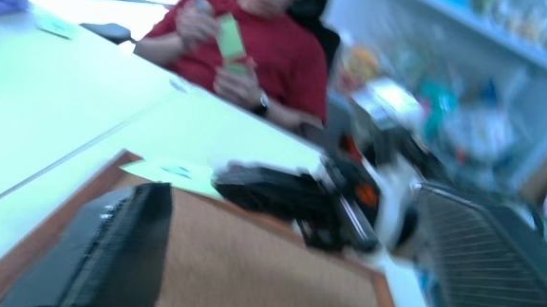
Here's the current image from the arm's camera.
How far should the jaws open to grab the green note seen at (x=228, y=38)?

roughly 5.2 centimetres

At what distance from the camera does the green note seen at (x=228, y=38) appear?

roughly 84.2 centimetres

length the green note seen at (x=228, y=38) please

roughly 9.9 centimetres

